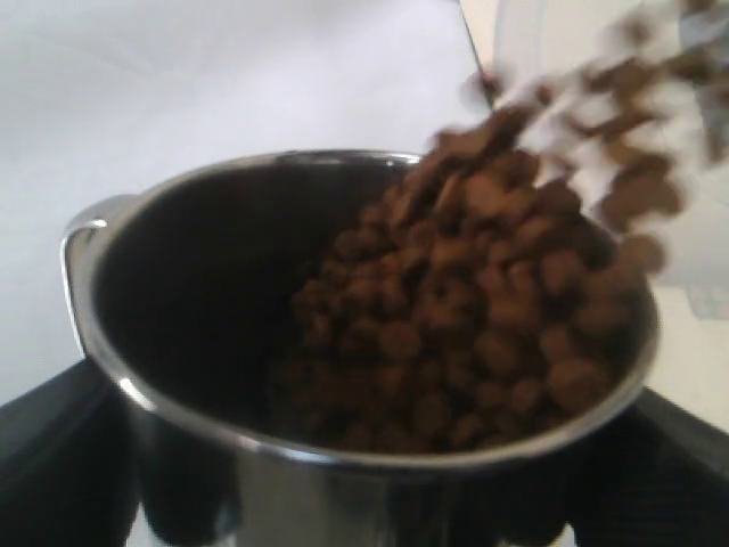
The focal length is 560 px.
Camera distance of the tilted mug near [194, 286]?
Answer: about 5.0 inches
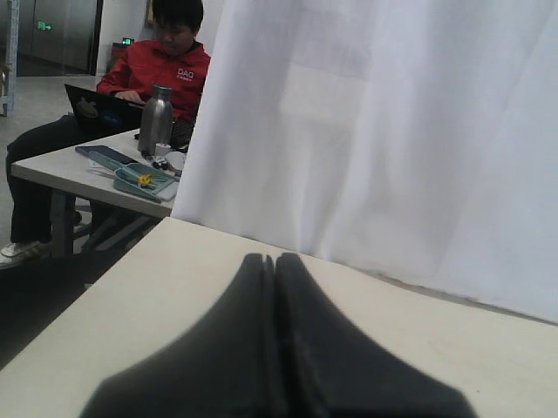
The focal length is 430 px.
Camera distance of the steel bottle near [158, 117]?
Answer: about 39.0 inches
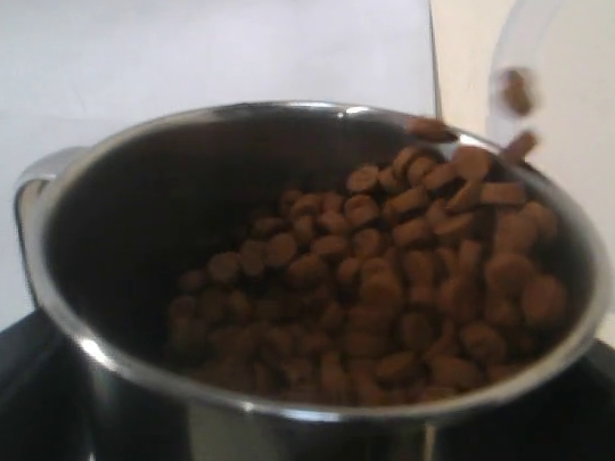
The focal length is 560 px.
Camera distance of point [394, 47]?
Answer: about 15.7 inches
